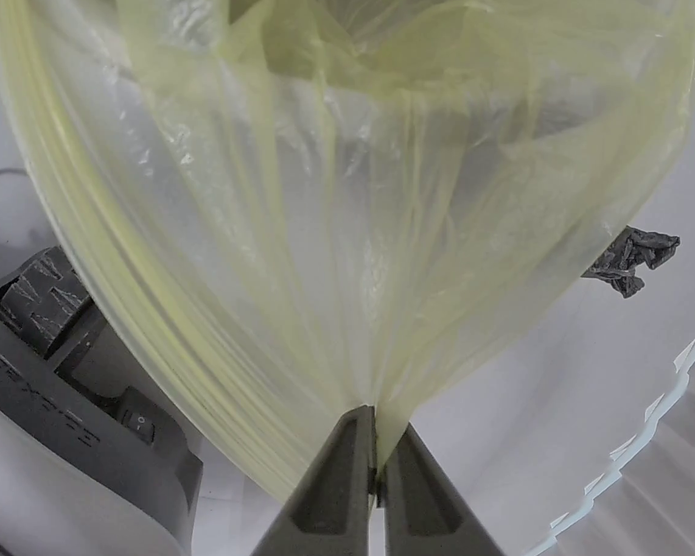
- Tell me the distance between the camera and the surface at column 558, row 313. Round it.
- 41 cm
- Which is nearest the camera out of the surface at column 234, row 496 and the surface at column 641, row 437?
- the surface at column 234, row 496
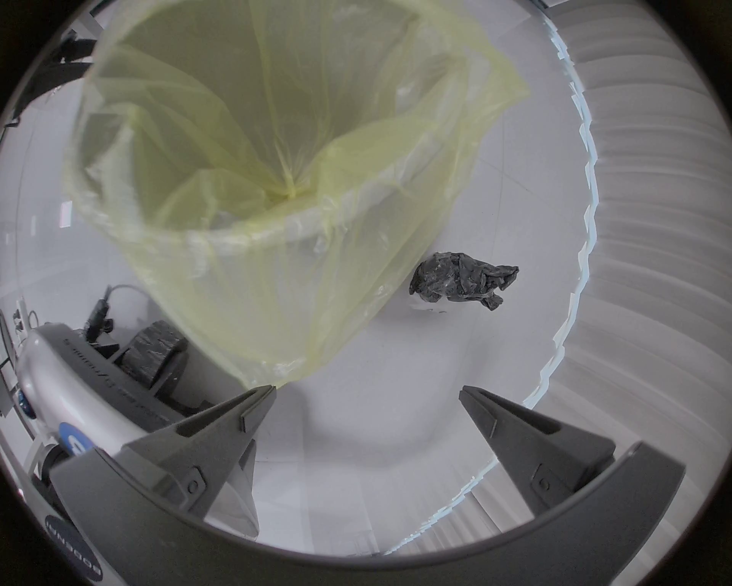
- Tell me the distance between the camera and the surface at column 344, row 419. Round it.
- 42 cm
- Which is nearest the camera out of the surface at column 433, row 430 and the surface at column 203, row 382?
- the surface at column 203, row 382
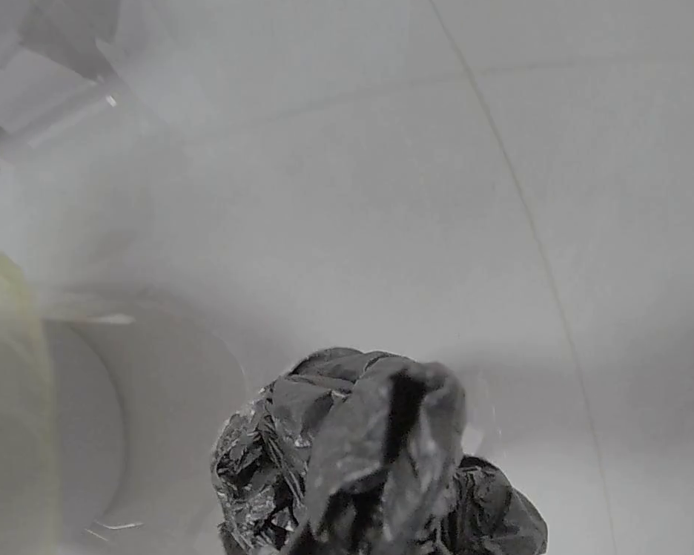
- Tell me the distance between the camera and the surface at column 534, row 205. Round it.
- 28 cm
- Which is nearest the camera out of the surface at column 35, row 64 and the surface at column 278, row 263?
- the surface at column 278, row 263
